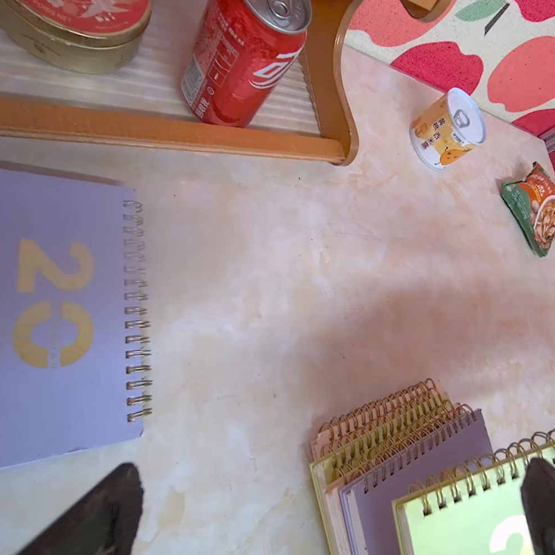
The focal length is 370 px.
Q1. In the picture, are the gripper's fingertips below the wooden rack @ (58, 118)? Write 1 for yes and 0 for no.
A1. 1

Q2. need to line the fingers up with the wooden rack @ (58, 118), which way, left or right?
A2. left

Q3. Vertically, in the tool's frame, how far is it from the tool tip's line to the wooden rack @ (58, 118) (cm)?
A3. 6.0 up

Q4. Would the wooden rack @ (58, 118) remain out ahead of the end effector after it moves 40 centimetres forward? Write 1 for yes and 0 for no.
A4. 0

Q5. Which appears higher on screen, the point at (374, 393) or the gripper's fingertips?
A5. the point at (374, 393)

